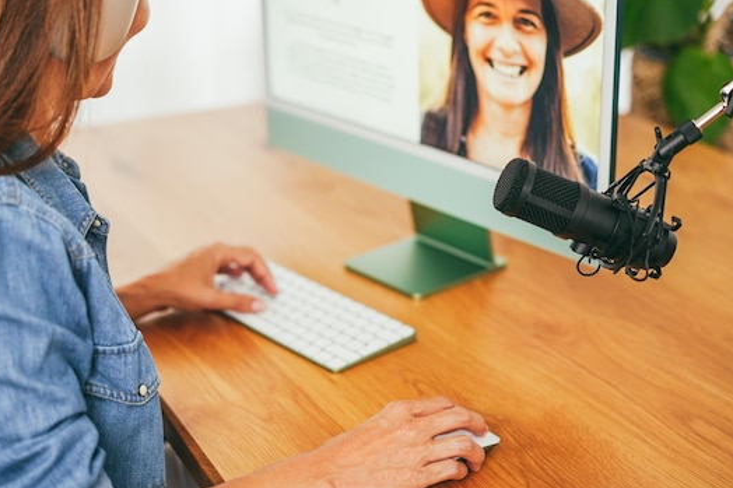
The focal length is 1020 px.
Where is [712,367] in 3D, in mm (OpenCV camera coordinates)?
(367, 130, 1085)

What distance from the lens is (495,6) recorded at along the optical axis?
1.08m

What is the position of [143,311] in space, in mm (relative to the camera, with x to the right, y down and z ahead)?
(-265, 80, 1209)

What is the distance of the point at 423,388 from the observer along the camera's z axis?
105cm

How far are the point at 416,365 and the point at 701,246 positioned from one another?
489 millimetres

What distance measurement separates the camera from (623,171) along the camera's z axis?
157 centimetres

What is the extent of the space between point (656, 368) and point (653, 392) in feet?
0.16

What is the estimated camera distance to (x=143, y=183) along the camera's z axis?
1.58m

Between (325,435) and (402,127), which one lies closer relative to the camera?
(325,435)

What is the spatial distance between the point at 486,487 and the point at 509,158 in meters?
0.38

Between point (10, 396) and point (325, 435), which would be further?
point (325, 435)

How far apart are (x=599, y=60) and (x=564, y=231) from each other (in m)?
0.21

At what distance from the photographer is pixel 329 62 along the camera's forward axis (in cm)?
131

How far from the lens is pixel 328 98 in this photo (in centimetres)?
134

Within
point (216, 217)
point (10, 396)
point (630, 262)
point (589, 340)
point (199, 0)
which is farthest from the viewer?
point (199, 0)

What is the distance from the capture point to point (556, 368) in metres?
1.09

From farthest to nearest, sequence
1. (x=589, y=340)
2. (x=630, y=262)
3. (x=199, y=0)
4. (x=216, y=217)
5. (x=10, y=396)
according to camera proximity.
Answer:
(x=199, y=0)
(x=216, y=217)
(x=589, y=340)
(x=630, y=262)
(x=10, y=396)

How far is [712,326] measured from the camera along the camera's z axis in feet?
3.82

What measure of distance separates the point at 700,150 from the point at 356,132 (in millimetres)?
681

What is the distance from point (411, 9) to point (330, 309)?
1.19 ft

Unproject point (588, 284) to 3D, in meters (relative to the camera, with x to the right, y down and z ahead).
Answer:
(0.28, 0.05, 1.28)

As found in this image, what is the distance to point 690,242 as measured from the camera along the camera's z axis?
1.37 metres

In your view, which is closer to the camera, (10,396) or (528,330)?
(10,396)
